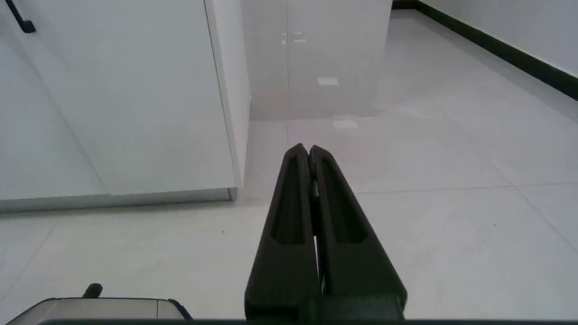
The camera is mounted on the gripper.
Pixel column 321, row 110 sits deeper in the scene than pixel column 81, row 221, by 47 centimetres.
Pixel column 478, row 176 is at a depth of 100 centimetres.
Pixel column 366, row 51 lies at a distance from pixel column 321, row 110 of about 33 centimetres.
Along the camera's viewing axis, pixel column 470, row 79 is 149 centimetres out.
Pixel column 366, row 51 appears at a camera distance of 126 centimetres.
